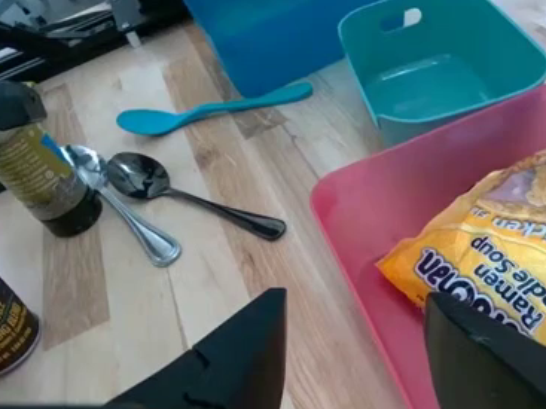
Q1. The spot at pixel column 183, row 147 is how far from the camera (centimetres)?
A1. About 42.4 centimetres from the camera.

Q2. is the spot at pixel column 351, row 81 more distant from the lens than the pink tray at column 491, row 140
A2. Yep.

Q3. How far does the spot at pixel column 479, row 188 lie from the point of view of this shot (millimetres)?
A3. Roughly 256 millimetres.

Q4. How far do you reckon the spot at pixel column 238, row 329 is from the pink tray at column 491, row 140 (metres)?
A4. Just about 0.221 metres.

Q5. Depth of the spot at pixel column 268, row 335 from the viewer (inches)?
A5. Its depth is about 3.2 inches.

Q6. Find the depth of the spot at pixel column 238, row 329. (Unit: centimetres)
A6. That's 8.3 centimetres.

